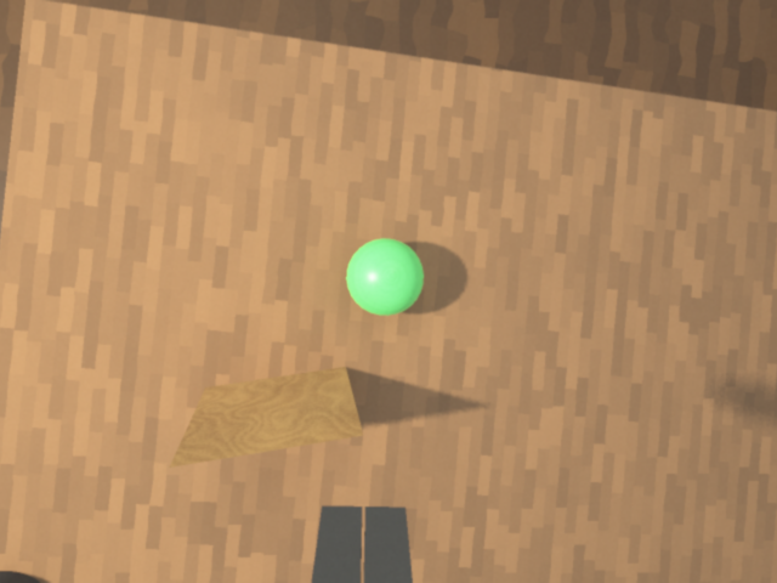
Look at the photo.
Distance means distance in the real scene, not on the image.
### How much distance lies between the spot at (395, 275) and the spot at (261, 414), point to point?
About 5.9 inches

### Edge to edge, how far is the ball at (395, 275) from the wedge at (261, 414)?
About 2.3 inches

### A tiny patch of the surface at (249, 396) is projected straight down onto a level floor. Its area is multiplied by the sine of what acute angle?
About 13°

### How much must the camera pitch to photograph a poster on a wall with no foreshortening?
About 81°

